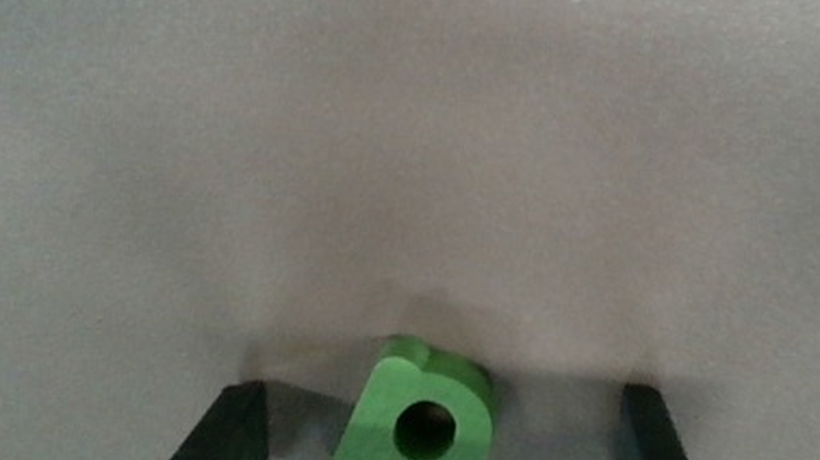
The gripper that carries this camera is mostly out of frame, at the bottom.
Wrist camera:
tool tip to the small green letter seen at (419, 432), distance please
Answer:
1.8 cm
